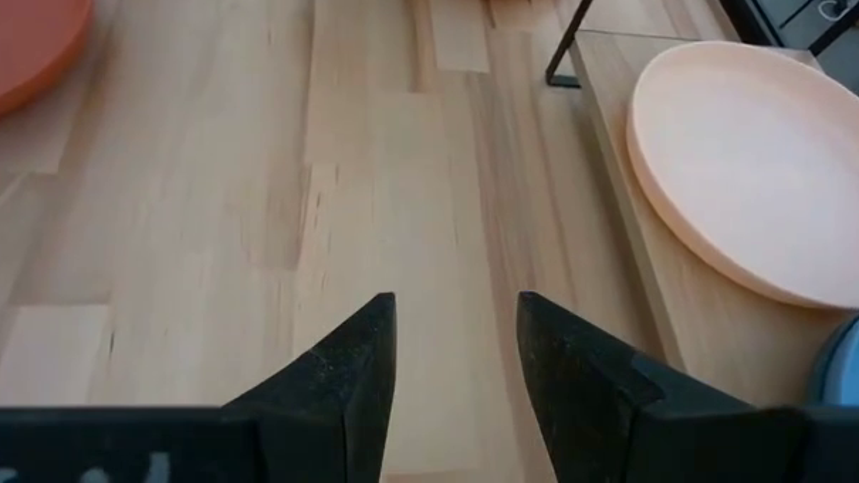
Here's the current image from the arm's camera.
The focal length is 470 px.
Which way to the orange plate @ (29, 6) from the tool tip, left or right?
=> left
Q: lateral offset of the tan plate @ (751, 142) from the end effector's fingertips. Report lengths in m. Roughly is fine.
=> right: 0.20 m
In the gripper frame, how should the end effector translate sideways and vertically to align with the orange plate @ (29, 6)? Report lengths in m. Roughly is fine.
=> left: 0.28 m; up: 0.09 m
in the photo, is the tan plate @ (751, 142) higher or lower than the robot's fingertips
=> higher
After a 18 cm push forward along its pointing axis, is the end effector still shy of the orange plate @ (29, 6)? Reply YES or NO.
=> YES
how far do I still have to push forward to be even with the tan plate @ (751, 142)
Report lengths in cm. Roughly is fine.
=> 20 cm
